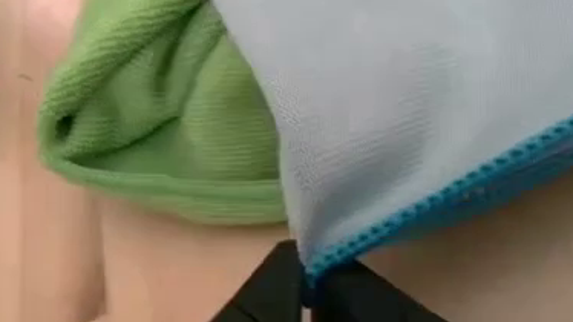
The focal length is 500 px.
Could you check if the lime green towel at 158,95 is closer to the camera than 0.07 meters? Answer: No
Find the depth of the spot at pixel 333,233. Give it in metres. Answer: The depth is 0.102 meters.
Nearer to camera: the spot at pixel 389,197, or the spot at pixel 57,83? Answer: The spot at pixel 389,197 is closer.
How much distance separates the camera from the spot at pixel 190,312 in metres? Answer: Roughly 0.146 meters.
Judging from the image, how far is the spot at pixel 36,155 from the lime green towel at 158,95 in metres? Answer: My estimate is 0.105 meters.
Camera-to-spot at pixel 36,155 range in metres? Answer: 0.220 meters.
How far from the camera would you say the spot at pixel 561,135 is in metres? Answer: Around 0.093 meters.
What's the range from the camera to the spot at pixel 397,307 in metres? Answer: I'd say 0.073 meters.
